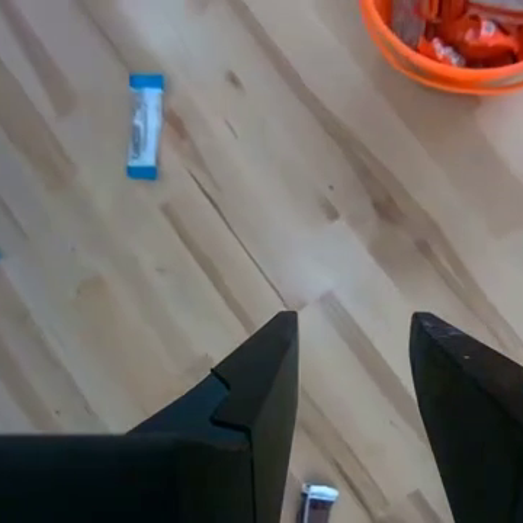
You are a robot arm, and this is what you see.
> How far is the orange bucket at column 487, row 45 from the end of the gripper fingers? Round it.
My estimate: 0.27 m.
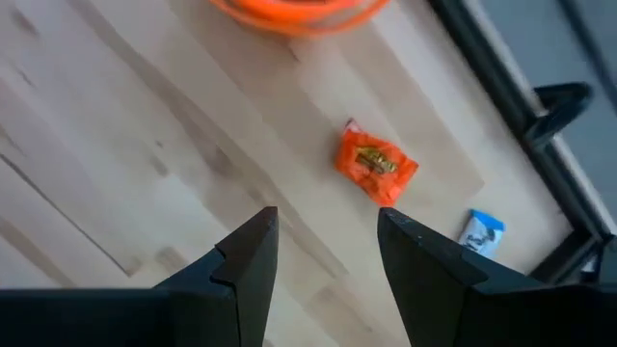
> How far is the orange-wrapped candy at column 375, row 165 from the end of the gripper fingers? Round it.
My estimate: 0.18 m.
